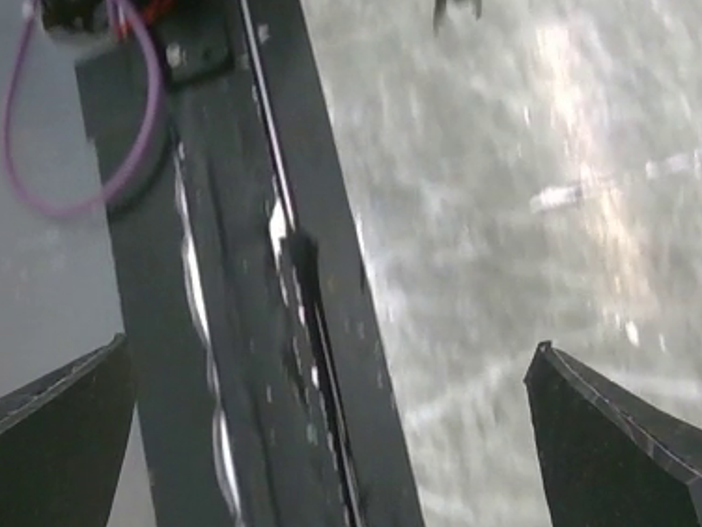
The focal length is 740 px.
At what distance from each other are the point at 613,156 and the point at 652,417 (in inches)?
13.36

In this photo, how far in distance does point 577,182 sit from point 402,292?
0.386 feet

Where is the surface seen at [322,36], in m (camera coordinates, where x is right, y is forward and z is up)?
(-0.019, 0.481, 0.148)

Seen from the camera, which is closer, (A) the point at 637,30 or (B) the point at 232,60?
(A) the point at 637,30

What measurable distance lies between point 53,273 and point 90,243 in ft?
0.107

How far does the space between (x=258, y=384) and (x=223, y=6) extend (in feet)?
0.842

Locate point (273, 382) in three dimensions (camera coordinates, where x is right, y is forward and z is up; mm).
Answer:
(-46, 433, -70)

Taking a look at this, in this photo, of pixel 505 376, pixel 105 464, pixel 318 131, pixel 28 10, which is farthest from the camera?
pixel 28 10

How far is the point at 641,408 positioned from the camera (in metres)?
0.106

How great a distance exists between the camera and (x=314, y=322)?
0.440 m

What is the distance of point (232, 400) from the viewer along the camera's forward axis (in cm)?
43.6

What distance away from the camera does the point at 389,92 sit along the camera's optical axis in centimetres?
45.9

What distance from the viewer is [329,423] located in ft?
1.386

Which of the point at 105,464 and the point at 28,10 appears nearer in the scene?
the point at 105,464

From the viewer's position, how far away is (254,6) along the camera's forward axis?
507 mm

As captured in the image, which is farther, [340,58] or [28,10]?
[28,10]

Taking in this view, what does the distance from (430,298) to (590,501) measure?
31.4 cm

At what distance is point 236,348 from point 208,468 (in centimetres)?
7.1

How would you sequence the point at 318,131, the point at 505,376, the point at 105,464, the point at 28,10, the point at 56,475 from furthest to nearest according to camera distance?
the point at 28,10 → the point at 318,131 → the point at 505,376 → the point at 105,464 → the point at 56,475

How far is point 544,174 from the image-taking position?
0.422 m

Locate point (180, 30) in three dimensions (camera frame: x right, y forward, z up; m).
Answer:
(-0.117, 0.502, 0.158)

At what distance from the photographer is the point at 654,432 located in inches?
3.77

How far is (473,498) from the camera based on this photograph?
1.284 ft
